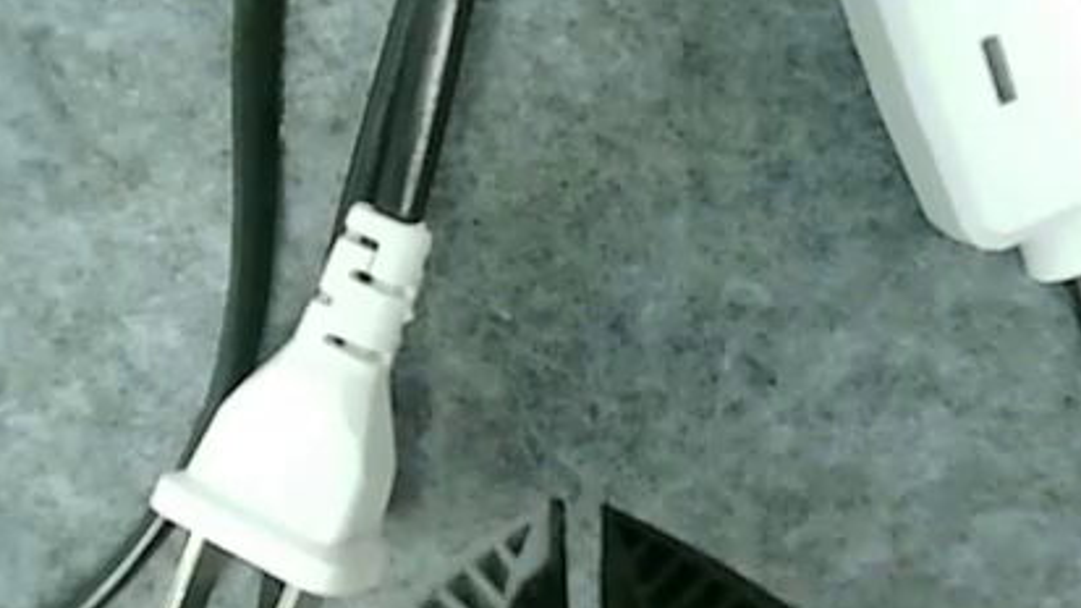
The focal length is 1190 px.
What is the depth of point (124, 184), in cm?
11.5
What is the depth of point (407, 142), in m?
0.113
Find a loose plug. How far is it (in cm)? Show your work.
Location: (289, 467)
Edge pixels: (233, 395), (387, 504)
Size in pixels = √((387 − 233)² + (504 − 395)²) = 189 px
Actual size ≈ 1.7 cm
Distance = focal length × actual size / size in pixels = 1190 × 1.7 / 189 = 10.7 cm
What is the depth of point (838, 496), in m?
0.120
